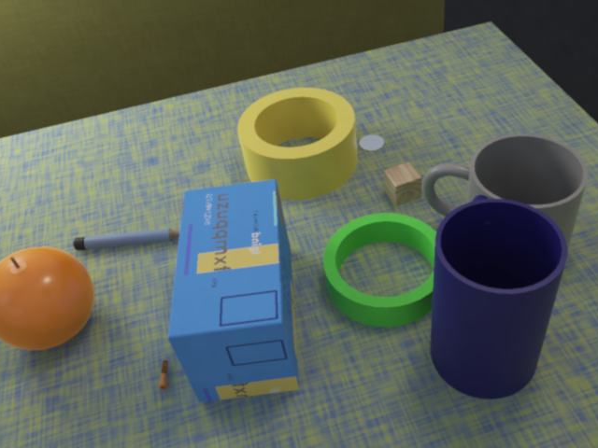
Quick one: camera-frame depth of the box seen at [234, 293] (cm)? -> 38.9 cm
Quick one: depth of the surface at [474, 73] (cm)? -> 66.5 cm
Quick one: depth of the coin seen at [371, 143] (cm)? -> 59.9 cm
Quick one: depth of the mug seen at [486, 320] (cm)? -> 34.2 cm
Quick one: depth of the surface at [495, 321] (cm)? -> 34.0 cm
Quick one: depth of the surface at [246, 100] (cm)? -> 68.0 cm
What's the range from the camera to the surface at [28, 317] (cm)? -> 43.2 cm
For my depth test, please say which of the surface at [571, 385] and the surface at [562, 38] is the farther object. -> the surface at [562, 38]
